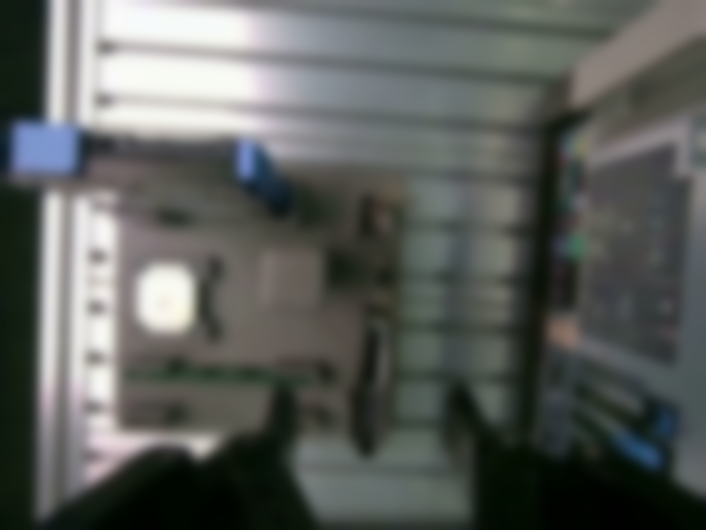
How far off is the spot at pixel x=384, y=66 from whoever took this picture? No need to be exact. About 34 cm.
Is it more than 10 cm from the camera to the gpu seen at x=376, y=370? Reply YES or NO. YES.
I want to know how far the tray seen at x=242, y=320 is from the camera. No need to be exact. About 34 cm.
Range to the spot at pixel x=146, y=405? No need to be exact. About 33 cm.
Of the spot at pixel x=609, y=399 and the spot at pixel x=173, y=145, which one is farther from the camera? The spot at pixel x=609, y=399.
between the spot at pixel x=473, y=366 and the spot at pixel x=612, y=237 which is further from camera The spot at pixel x=473, y=366.
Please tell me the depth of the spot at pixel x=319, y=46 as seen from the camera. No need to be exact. About 33 cm.
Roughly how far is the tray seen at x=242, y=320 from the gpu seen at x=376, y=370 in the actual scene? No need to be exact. About 12 cm.
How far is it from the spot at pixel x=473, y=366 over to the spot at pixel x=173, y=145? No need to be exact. About 27 cm.
